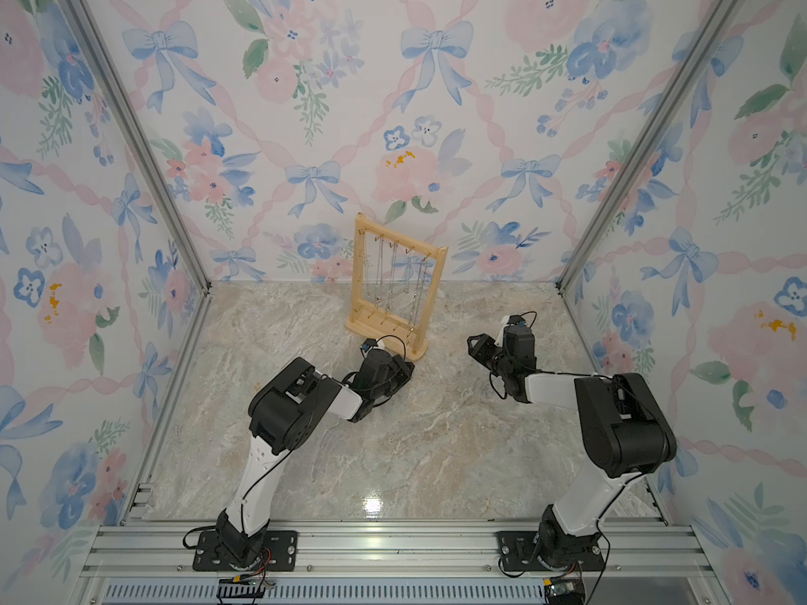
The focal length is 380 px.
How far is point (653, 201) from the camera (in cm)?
89.9
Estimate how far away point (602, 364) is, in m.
1.085
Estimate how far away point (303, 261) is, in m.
1.205
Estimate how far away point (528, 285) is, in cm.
123.6
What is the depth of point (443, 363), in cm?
104.4
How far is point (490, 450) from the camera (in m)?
0.892
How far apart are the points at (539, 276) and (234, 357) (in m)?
1.006
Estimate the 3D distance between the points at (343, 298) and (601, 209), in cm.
77.2
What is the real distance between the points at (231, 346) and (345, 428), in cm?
41.5
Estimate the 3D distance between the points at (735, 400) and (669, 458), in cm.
33.5
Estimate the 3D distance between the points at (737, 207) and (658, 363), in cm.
36.2
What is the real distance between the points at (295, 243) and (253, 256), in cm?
15.0
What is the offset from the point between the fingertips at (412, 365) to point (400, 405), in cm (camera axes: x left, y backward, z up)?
3.8, 4.2, -9.6
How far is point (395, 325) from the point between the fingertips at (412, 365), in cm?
11.8
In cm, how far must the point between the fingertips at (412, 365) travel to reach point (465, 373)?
14.7
